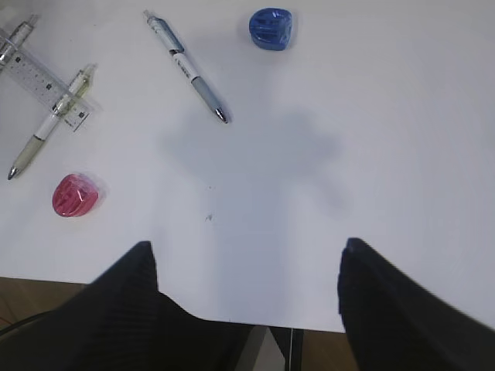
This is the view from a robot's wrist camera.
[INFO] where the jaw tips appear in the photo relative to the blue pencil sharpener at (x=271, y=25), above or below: Below
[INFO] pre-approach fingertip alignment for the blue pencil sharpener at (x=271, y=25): 1.2in to the right and 1.9in up
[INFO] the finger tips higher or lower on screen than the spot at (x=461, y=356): Higher
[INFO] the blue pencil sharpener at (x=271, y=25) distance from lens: 14.6in
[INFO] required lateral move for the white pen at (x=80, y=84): Left
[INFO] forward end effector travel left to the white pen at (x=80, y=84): 12.2in
